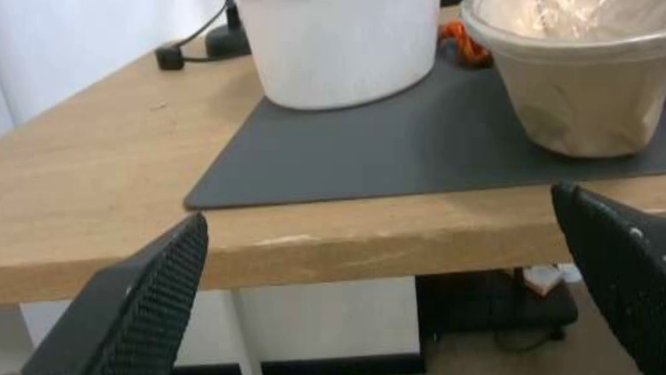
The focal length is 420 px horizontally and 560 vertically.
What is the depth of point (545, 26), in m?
0.323
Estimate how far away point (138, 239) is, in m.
0.258
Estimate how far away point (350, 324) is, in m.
1.101
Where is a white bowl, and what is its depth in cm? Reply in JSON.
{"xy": [340, 28], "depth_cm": 34.3}
